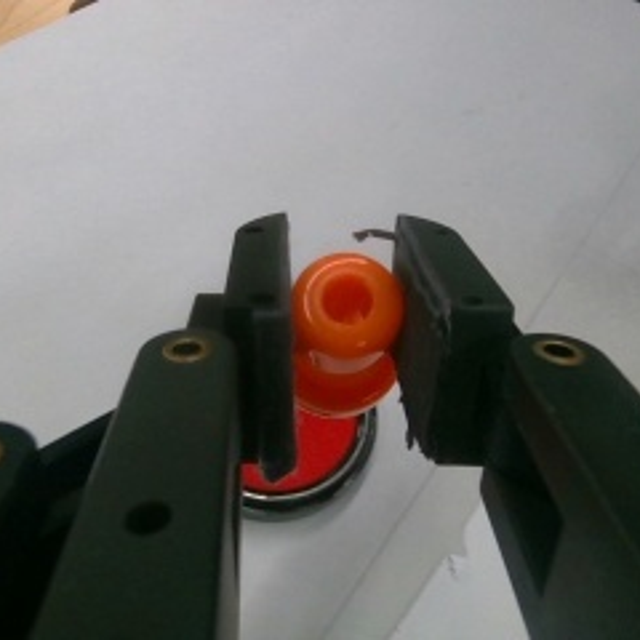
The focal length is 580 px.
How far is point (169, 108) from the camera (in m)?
0.29
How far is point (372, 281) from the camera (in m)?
0.10
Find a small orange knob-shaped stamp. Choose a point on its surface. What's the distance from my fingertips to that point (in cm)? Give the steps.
Where the fingertips would meet: at (327, 295), depth ≈ 10.8 cm
Small orange knob-shaped stamp: at (345, 289), depth ≈ 10.4 cm
Forward = object depth - fingertip depth = 10.4 - 10.8 = -0.4 cm
Right of the fingertips ≈ 0.3 cm
Down from the fingertips ≈ -0.1 cm
Distance = √(forward² + right² + down²) = √((-0.4)² + 0.3² + (-0.1)²) = 0.5 cm
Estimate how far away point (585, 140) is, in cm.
30.8
